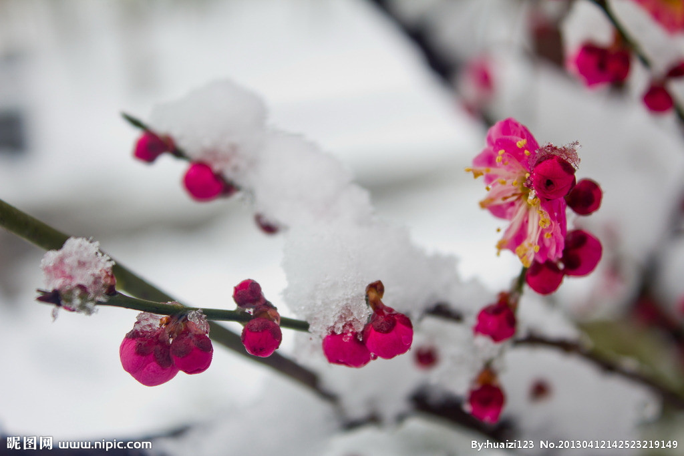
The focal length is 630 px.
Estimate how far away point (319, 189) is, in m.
0.126
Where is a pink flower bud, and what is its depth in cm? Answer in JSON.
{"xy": [147, 358], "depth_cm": 9.8}
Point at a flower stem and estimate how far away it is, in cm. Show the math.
Position in the image: (177, 308)
Edge pixels: (99, 302), (306, 326)
Size in pixels = √((306 − 99)² + (326 − 302)²) = 208 px
Physical size ≈ 3.1 cm
Depth = focal length × physical size ÷ size in pixels = 630 × 3.1 ÷ 208 = 9.4 cm
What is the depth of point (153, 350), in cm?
9.8
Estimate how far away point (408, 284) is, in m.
0.119
